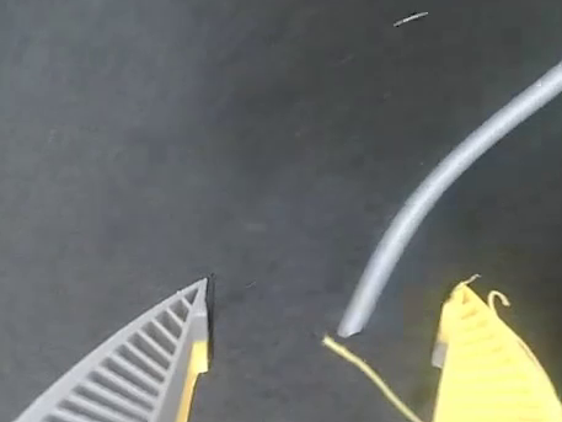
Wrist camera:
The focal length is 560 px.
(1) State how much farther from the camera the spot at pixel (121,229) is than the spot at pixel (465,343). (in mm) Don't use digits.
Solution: fifty-six millimetres
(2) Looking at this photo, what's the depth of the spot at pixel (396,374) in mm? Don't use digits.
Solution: one hundred fifty-five millimetres
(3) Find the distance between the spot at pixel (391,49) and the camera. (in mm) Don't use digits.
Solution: one hundred thirty-five millimetres
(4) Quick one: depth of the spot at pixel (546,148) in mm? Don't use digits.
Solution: one hundred thirty-five millimetres
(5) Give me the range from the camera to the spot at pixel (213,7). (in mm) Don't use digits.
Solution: one hundred forty-one millimetres
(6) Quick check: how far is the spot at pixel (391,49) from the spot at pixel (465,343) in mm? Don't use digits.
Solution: seventy-one millimetres
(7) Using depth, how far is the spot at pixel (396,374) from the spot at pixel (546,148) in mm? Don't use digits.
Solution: seventy-one millimetres
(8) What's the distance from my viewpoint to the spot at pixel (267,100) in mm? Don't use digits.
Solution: one hundred forty-three millimetres
